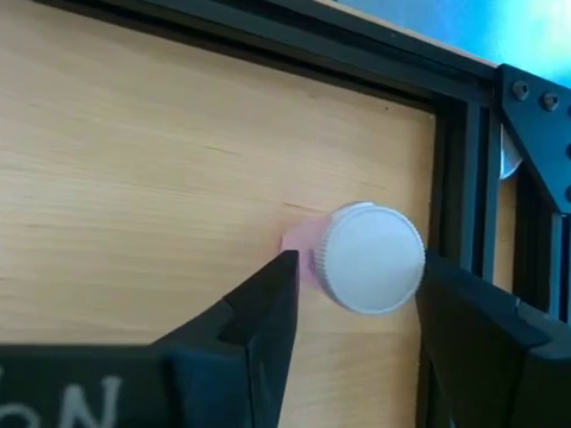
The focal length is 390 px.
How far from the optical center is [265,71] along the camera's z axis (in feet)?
0.517

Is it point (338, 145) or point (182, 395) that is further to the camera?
point (338, 145)

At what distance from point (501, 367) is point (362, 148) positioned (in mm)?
121

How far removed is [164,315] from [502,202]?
16.8 cm

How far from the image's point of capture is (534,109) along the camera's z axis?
17.0 cm

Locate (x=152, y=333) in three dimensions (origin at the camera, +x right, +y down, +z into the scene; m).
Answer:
(-0.045, 0.041, 0.134)

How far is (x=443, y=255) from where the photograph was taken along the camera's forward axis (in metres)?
0.169

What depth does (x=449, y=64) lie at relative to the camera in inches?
6.52

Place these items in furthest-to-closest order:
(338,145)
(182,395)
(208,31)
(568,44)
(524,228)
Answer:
(568,44) > (524,228) > (338,145) > (208,31) > (182,395)

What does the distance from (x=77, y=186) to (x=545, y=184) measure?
19.3cm

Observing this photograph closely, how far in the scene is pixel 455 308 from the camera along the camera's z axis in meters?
0.080

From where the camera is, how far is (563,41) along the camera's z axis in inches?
52.65

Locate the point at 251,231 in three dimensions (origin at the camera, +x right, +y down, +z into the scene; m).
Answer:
(-0.013, 0.007, 0.149)

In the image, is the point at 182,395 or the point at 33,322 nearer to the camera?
the point at 182,395

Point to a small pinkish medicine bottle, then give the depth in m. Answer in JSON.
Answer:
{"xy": [347, 258], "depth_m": 0.093}

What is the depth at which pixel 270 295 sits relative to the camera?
0.082 metres

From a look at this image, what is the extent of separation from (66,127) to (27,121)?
10 mm

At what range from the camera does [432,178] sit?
7.16 inches
